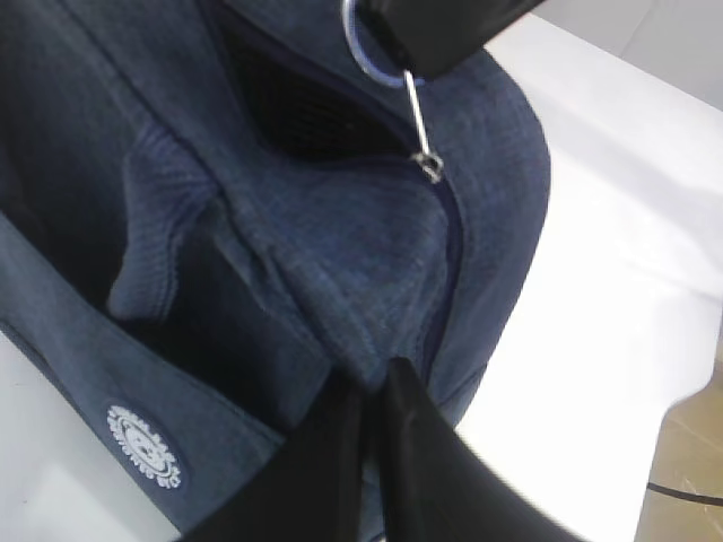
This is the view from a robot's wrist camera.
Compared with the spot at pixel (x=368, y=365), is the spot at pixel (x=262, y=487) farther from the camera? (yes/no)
No.
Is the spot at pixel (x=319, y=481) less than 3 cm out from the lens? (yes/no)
No.
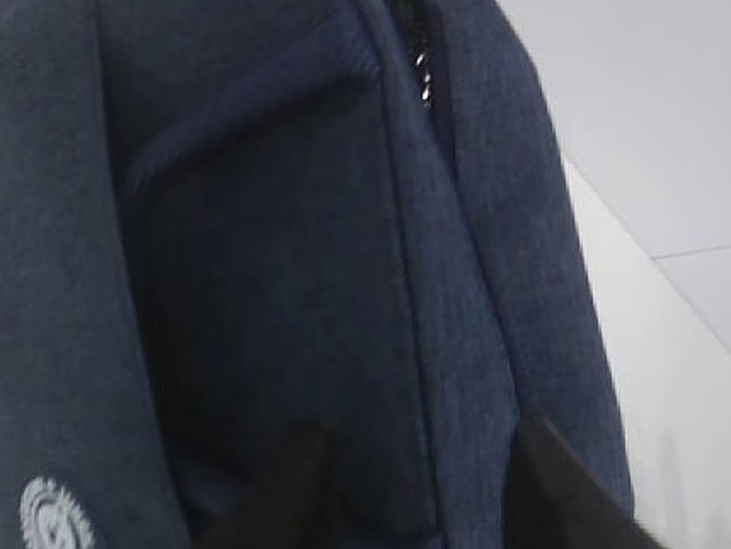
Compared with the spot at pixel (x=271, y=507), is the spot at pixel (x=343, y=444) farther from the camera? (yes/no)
Yes.
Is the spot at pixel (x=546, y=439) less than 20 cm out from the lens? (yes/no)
Yes.
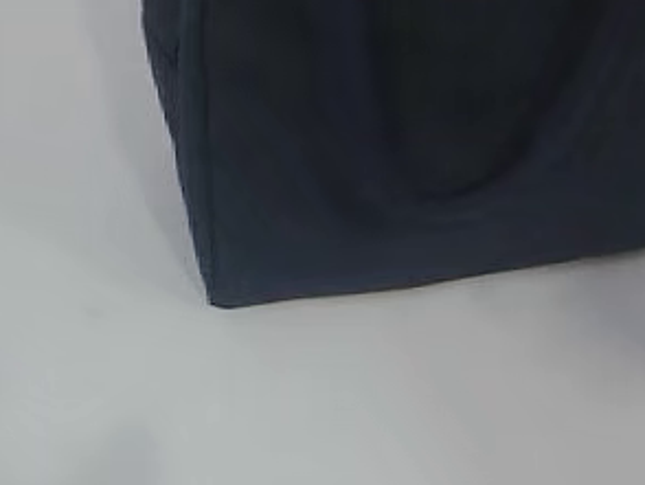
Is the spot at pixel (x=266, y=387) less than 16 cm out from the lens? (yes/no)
No.
